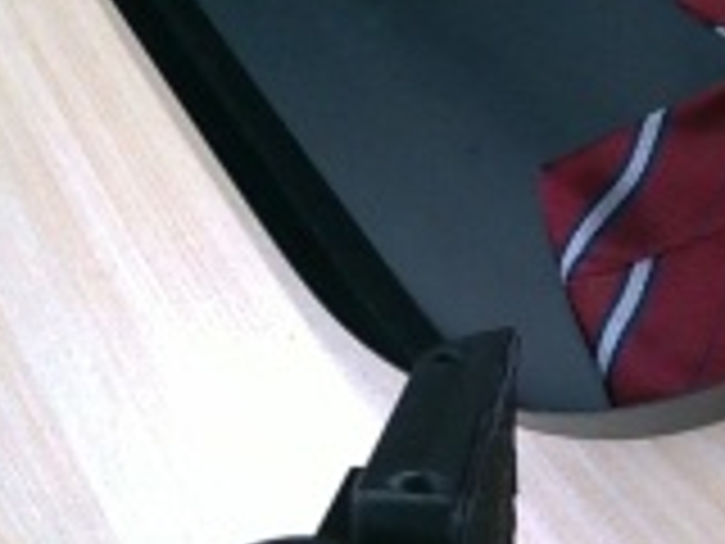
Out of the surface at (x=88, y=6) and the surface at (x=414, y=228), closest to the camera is the surface at (x=414, y=228).
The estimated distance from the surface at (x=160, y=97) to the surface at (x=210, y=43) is 20 mm.
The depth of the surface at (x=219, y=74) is 279 mm.
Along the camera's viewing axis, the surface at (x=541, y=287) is 215 mm out.
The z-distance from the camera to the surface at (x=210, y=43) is 284 mm.
